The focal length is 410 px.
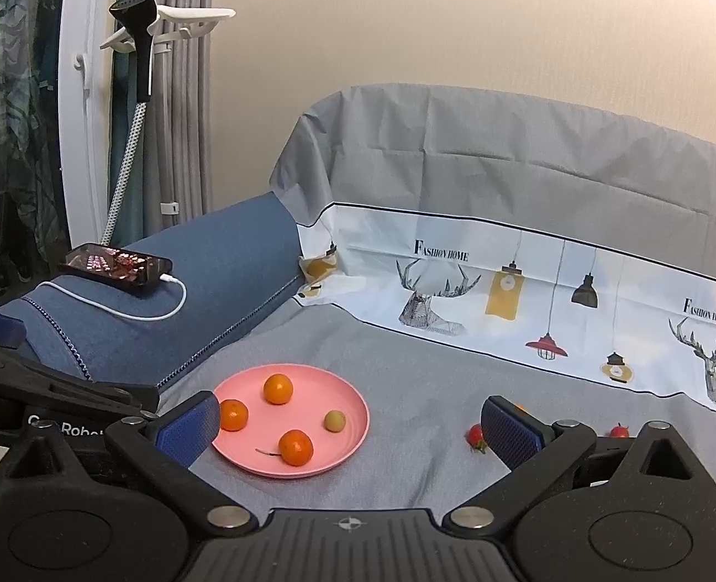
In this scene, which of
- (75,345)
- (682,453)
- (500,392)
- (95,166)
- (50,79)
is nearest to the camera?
(682,453)

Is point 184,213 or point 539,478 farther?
point 184,213

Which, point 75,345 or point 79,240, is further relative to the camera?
point 79,240

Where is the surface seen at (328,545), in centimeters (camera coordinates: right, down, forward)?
(-0.4, 3.6, 5.1)

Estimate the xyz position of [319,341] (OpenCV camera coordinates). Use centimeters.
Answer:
(-6.3, 8.2, 66.7)

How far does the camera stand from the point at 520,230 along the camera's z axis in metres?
0.755

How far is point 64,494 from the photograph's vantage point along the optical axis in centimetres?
5.1

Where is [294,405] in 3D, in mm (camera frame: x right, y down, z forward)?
(-82, 150, 522)

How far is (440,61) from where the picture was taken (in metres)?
0.854

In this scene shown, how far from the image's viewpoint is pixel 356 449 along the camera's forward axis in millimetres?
436

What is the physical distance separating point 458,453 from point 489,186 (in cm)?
51.6

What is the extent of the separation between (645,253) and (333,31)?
0.907m

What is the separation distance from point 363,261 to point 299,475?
1.797ft

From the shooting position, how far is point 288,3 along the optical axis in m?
0.931

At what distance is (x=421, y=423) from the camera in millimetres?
517

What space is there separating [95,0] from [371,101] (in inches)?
35.33

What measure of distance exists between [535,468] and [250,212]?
771 millimetres

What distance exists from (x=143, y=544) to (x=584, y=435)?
90 mm

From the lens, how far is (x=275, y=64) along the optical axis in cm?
101.5

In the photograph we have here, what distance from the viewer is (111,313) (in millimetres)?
417

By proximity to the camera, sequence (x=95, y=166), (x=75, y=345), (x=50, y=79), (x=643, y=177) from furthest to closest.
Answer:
(x=50, y=79) → (x=95, y=166) → (x=643, y=177) → (x=75, y=345)

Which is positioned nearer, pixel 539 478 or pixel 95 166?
pixel 539 478

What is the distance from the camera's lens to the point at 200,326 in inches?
21.69
